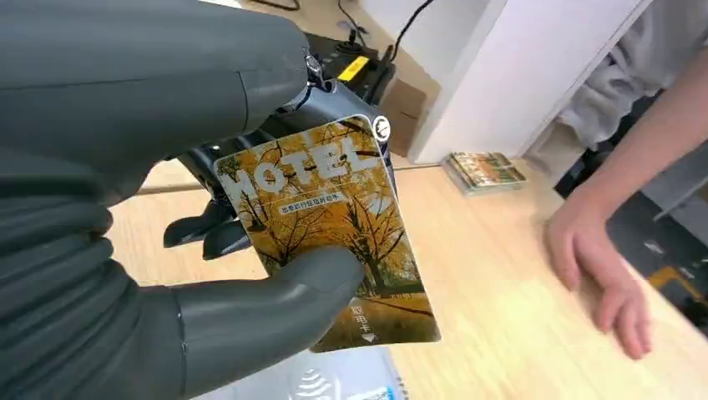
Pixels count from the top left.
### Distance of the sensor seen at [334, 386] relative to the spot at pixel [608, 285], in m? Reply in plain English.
Straight line: 0.309 m.

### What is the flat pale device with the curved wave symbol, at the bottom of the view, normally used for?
Reading contactless cards

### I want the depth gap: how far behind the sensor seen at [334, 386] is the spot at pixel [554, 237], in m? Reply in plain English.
About 0.202 m.

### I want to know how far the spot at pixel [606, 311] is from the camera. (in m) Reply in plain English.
Roughly 0.334 m from the viewpoint.

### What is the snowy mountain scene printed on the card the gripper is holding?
The card doesn't show a snowy mountain; it shows trees with yellow autumn leaves.

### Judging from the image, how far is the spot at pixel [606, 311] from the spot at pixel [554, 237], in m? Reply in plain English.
It comes to 0.090 m.

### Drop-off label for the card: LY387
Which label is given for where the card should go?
LY387

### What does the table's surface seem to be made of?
It seems to be made of light-coloured wood or a wood-look laminate.

